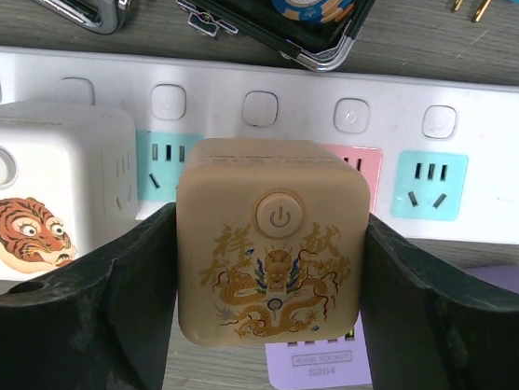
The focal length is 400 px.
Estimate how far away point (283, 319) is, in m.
0.12
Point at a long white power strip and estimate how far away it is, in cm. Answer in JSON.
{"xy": [447, 142], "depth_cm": 19.1}
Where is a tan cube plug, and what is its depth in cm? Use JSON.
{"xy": [274, 198], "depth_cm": 11.1}
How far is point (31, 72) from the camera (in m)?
0.18
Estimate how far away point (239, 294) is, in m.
0.12
